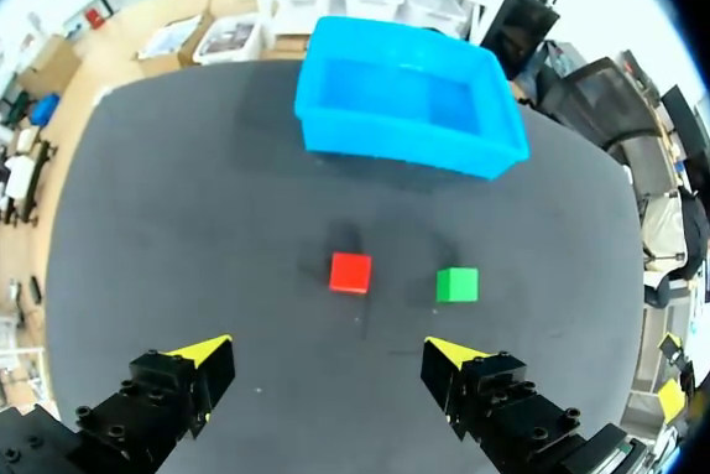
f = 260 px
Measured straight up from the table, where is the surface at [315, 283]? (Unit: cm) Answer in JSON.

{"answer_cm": 0.0}

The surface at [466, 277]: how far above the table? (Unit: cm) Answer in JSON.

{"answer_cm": 2.9}

